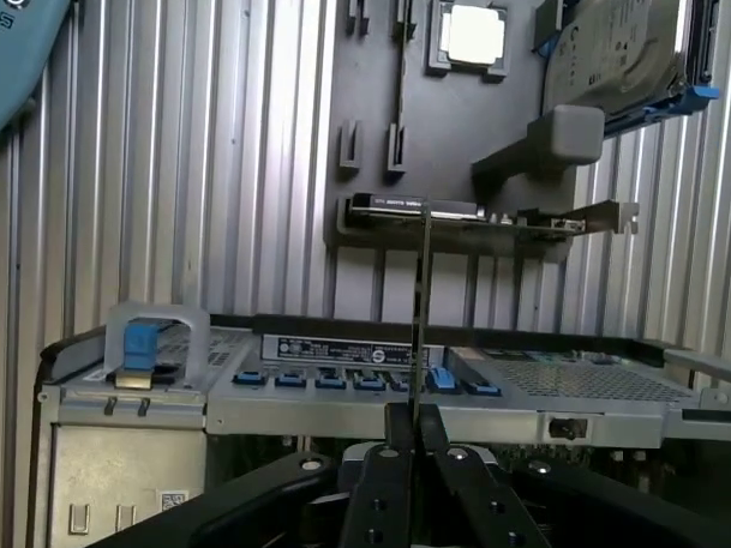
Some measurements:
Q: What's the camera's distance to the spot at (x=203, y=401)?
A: 0.215 meters
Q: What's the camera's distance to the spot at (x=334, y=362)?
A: 0.372 meters
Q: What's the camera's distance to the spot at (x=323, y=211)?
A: 0.381 meters
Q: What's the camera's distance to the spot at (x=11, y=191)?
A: 0.356 meters
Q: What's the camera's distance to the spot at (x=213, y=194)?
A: 0.371 meters
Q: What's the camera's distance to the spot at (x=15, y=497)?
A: 0.368 meters
